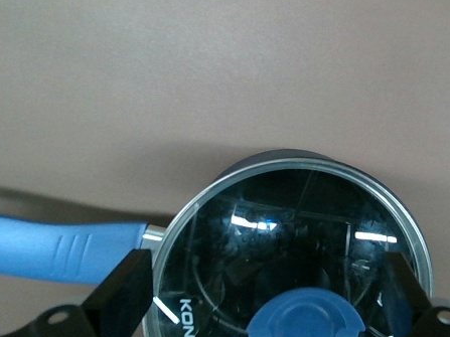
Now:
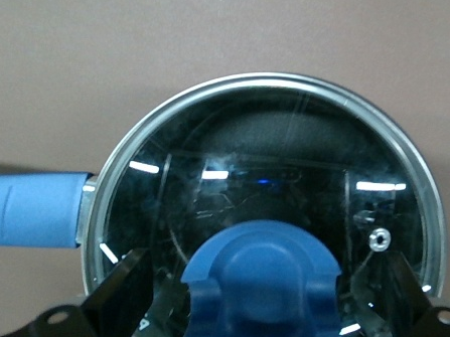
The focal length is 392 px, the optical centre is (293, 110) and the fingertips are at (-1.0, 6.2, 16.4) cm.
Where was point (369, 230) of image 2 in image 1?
[364, 277]
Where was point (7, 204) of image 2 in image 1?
[84, 249]
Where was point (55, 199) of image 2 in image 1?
[121, 245]
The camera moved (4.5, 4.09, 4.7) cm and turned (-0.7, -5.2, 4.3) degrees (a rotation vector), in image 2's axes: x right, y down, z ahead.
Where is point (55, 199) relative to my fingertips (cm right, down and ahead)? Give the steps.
Match in image 1: (121, 245)
Lens distortion: small
Without the rotation = (121, 245) rotated by (0.7, 5.2, -4.3) degrees = (172, 246)
Disparity in x = 172 - 55 = 117 px
Pixels from centre = 172 - 293 = -121 px
Depth = (focal length × move right - pixels from centre × move ahead) / disparity = (392 × 4.5 - (-121) × 4.7) / 117 = (1764 - (-568.7)) / 117 = 2332.7 / 117 = 19.9 cm
Right of the camera = (x - centre x) × depth / focal length = (55 - 293) × 19.9 / 392 = -12.1 cm
Down from the camera = (y - centre y) × depth / focal length = (199 - 110) × 19.9 / 392 = 4.5 cm
From the fingertips = (right, down, depth) - fingertips = (-12.1, 4.5, 19.9) - (-1.0, 6.2, 16.4) = (-11.1, -1.7, 3.5) cm
If I closed now, would that point be between the fingertips? no
